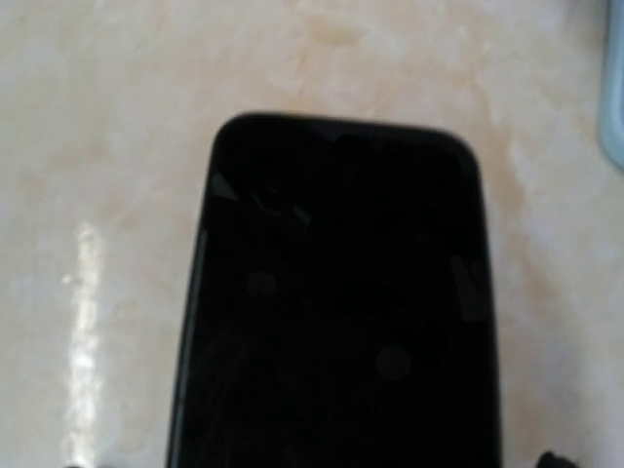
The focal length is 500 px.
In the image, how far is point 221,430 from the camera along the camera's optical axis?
9.8cm

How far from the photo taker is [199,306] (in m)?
0.11

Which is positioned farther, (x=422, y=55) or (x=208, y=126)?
(x=422, y=55)

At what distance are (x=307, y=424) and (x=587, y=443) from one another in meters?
0.07

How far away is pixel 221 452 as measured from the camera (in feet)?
0.32

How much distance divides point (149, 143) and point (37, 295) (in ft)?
0.17

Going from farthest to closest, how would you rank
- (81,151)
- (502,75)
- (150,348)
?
(502,75)
(81,151)
(150,348)

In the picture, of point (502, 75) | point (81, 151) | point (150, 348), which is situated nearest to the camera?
point (150, 348)

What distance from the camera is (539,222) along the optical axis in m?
0.14

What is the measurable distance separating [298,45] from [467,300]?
0.10 meters

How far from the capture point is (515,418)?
11.1cm

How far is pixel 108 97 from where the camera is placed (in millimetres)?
143

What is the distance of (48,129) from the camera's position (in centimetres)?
13.6

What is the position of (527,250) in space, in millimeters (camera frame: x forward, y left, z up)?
(132, -62, -4)

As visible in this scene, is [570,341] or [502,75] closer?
[570,341]

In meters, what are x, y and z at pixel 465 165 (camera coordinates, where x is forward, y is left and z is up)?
(0.130, -0.043, 0.019)

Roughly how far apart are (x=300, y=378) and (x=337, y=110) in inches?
3.22

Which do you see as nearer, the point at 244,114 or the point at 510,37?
the point at 244,114

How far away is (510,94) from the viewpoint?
15.8cm

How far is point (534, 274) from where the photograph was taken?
129 millimetres

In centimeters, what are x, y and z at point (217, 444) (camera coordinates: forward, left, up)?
(9.7, 1.8, -4.3)

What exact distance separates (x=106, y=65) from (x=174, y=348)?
0.10 m

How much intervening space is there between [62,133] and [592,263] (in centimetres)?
15.9
